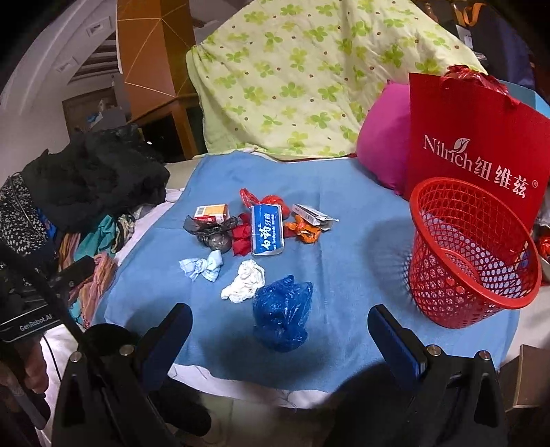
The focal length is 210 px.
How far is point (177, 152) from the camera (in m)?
1.042
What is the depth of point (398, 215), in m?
0.420
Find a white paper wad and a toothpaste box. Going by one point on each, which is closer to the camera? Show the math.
White paper wad: at (245, 281), depth ≈ 32.5 cm
Toothpaste box: at (267, 229), depth ≈ 36.8 cm
Depths: 32.5 < 36.8
Answer: white paper wad
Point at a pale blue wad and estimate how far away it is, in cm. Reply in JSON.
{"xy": [204, 267], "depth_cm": 37.0}
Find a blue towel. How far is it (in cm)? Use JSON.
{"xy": [344, 224], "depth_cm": 42.6}
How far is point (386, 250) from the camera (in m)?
0.347
